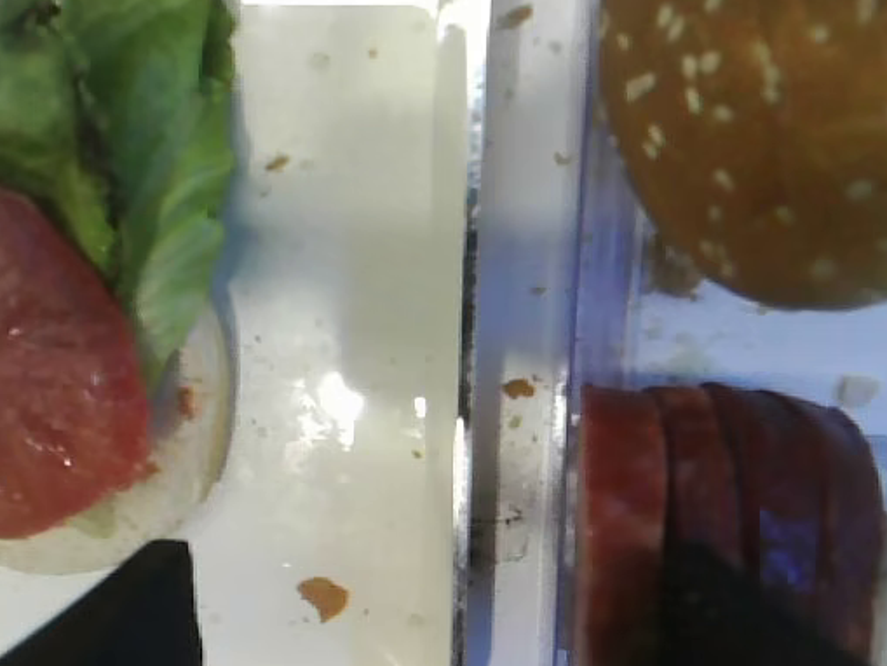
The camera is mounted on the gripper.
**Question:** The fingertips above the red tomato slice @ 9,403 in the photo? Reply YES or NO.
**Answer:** NO.

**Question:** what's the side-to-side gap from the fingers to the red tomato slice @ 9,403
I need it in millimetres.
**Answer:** 77 mm to the left.

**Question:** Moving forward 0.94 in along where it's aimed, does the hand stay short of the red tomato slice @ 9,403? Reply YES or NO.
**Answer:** YES.

